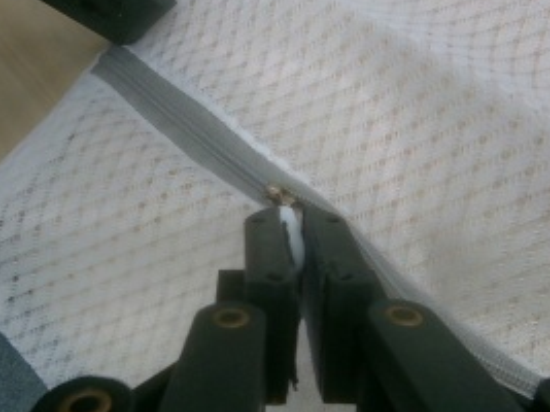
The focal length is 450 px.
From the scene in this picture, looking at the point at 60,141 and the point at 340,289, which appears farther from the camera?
the point at 60,141

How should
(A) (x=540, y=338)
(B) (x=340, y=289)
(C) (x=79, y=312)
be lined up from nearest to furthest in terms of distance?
(B) (x=340, y=289) < (A) (x=540, y=338) < (C) (x=79, y=312)

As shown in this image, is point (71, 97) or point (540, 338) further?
point (71, 97)

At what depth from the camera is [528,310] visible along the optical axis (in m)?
0.123

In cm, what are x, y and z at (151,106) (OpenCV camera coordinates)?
(-4.3, -3.4, 15.3)

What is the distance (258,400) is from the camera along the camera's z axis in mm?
53

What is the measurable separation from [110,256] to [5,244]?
4.0 cm

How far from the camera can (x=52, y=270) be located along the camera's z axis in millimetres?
148

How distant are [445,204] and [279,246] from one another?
0.223ft

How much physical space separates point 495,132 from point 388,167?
1.24 inches

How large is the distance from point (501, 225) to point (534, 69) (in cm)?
4.7

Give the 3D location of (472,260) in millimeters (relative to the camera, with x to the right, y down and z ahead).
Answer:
(55, 15, 128)

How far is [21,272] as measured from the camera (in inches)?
5.87

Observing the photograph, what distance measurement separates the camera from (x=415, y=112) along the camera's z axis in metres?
0.138

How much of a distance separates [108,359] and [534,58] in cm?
15.9

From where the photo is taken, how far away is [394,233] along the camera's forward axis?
0.133 m

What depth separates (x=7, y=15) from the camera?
0.176m

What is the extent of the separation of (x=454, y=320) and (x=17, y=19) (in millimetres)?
193

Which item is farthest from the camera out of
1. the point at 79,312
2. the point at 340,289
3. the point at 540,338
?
the point at 79,312

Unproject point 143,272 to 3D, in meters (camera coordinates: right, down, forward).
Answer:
(-0.043, 0.022, 0.143)

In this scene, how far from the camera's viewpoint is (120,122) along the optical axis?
153 mm

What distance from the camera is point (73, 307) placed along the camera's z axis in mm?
144
